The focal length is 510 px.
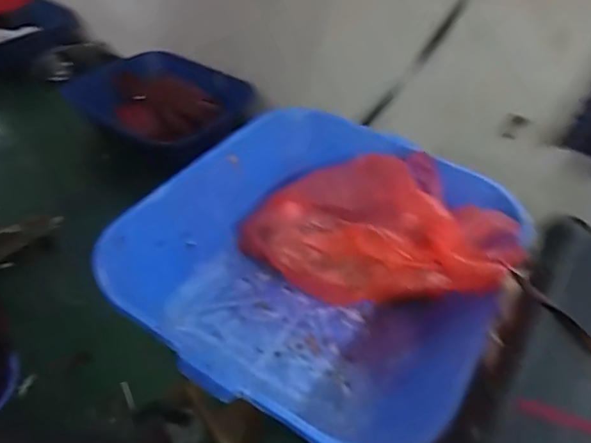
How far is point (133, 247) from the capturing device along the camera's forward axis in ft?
2.51

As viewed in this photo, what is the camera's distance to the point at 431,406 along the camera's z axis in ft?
2.31

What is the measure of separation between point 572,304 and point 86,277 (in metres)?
1.23

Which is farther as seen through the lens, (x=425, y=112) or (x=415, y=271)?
(x=425, y=112)

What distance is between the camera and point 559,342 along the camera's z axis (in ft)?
1.81

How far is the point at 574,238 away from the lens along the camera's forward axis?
675 millimetres

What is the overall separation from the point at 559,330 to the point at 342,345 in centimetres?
34.4

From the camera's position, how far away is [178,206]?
848 millimetres

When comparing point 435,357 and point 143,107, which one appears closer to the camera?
point 435,357

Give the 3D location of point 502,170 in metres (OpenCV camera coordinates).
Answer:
(0.596, -0.147, 1.493)

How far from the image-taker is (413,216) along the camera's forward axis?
867 mm

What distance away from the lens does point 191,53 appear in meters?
2.45

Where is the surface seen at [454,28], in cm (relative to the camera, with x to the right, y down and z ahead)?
(43.3, -52.8, 141.3)

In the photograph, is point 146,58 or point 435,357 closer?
point 435,357

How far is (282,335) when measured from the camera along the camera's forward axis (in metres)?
0.82

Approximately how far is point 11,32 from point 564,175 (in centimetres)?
244.8

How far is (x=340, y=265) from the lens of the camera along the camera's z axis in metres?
0.83

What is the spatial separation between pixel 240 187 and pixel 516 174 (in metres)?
0.92

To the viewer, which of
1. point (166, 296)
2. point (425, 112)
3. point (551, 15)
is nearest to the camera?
point (166, 296)

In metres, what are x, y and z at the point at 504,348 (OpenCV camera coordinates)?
(0.234, 0.143, 0.582)

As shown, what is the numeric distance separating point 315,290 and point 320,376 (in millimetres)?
141

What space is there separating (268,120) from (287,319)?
1.205 feet

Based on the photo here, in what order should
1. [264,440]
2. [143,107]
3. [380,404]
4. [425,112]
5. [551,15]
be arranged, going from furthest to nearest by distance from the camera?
[143,107]
[425,112]
[551,15]
[264,440]
[380,404]
